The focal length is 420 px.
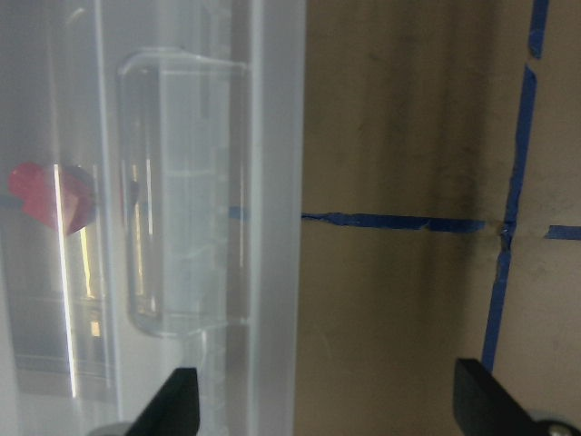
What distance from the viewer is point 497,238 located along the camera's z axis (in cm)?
31.1

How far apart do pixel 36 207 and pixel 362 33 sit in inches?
10.43

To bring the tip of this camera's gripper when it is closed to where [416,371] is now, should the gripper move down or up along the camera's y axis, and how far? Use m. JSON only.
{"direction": "down", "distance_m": 0.064}

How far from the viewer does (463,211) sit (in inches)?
12.16

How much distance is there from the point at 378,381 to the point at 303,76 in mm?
241

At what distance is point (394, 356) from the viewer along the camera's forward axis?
331 mm

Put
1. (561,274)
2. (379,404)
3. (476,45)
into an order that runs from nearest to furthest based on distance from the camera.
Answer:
(476,45) < (561,274) < (379,404)

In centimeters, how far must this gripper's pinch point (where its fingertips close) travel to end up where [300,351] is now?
18.1

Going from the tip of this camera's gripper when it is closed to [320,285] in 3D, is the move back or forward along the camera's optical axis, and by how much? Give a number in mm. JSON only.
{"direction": "forward", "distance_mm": 164}

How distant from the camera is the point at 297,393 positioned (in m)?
0.340

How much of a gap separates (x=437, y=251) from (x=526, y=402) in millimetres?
147

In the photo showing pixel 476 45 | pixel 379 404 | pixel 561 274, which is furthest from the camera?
pixel 379 404

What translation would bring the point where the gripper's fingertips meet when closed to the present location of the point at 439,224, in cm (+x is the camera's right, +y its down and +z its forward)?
(9.6, -5.3, 15.2)

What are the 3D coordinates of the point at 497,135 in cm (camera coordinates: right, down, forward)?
(14.4, -5.6, 29.8)

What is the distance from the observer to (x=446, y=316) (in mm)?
324

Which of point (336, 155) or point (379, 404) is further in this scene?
point (379, 404)

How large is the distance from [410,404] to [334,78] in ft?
0.857

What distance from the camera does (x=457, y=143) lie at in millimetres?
300

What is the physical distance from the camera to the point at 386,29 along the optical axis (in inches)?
11.35

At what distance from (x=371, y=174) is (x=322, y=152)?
0.040 metres

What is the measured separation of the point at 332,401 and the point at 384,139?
21.2 centimetres

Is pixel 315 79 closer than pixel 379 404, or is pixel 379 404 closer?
pixel 315 79

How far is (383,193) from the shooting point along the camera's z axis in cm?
30.9

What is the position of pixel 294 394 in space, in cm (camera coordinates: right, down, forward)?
(-0.1, 14.6, 34.1)

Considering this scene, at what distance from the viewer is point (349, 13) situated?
11.32 inches

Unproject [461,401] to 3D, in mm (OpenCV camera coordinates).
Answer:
(55, 62, 139)
